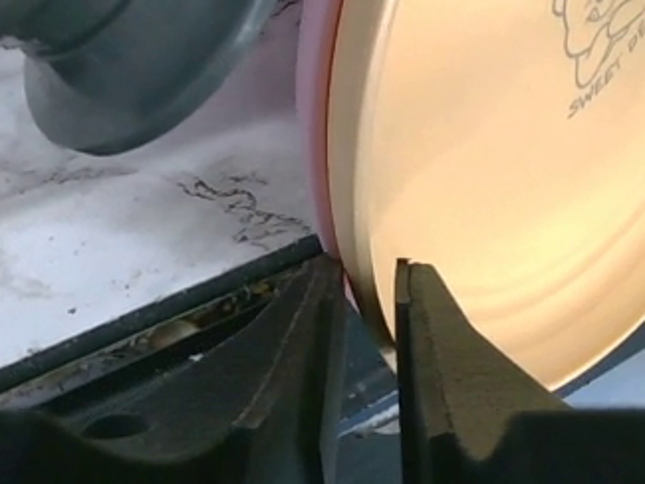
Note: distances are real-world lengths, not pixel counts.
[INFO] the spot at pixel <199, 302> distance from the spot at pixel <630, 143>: 13.2 cm
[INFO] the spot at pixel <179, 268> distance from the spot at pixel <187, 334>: 2.5 cm
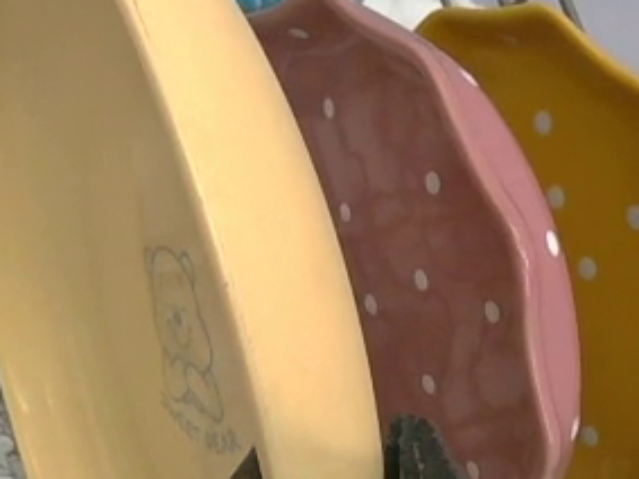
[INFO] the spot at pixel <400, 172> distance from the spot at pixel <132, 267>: 7.6 cm
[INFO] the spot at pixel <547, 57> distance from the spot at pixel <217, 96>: 20.8 cm
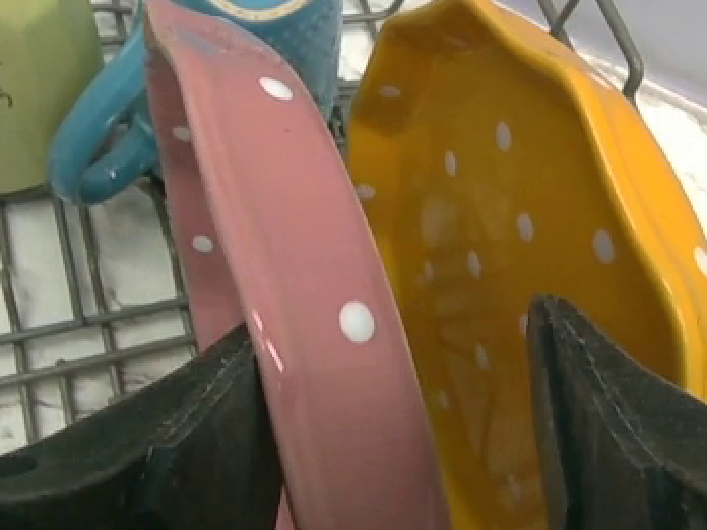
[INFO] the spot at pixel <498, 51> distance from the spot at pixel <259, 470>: 11.5 cm
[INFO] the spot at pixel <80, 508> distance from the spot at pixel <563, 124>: 13.4 cm
